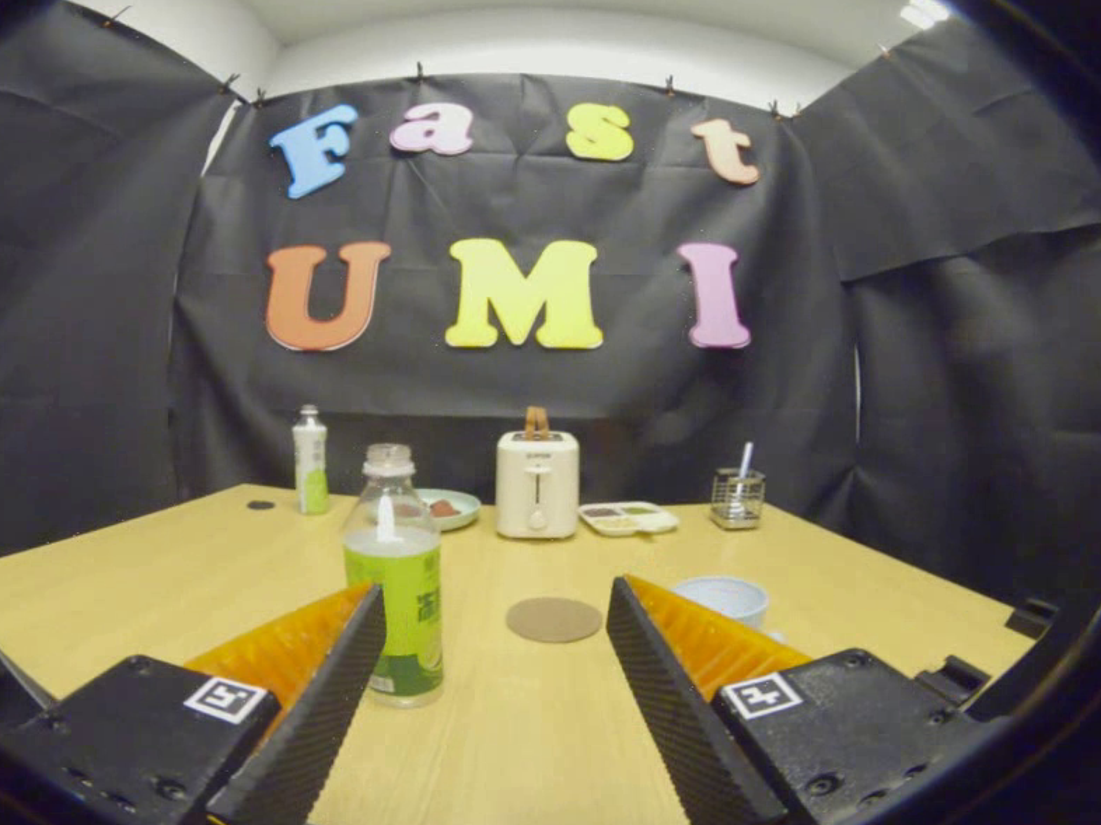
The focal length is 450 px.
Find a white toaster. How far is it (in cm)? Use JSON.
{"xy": [537, 485], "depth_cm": 66.1}
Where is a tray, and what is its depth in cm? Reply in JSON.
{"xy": [628, 518], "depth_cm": 71.2}
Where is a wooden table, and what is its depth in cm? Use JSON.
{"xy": [140, 580], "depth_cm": 34.6}
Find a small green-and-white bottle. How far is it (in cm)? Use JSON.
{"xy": [310, 458], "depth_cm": 73.5}
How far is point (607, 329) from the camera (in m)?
0.967
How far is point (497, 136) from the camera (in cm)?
101.4
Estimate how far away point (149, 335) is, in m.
0.880
